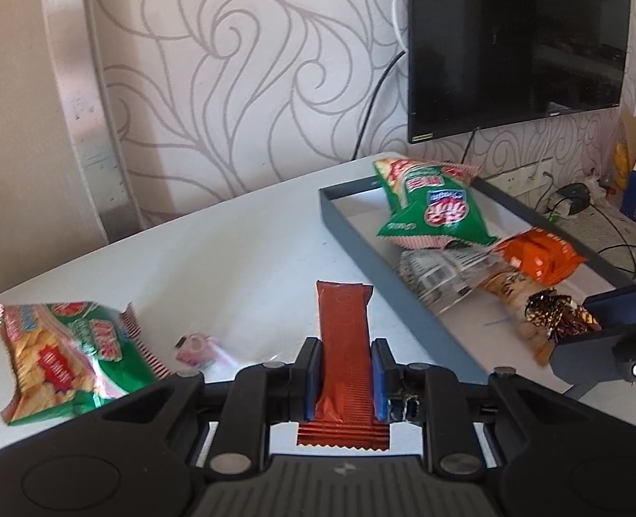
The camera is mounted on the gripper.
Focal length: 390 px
Q1. the long red snack bar @ 344,347 vs the small pink candy @ 196,350, which is further away
A1. small pink candy

Q2. depth from camera for the TV @ 515,28
(Unit: cm) Leave out the unit.
A2. 59.1

Q3. Is the distance from the camera to the white table @ 243,243 smaller than the distance from the camera to the spot at pixel 427,202? (Y/N)
A3. N

Q4. What's the distance from my viewpoint to the spot at pixel 121,273, in cm? Leave out the unit.
A4. 38.1

Q5. I'm wondering how far the white table @ 243,243 is from the long red snack bar @ 344,347. (Unit: cm) Leave out the unit.
A5. 27.3

Q6. So how far away from us is the spot at pixel 48,89 in this picture, in cm? Leave out the unit.
A6. 36.3

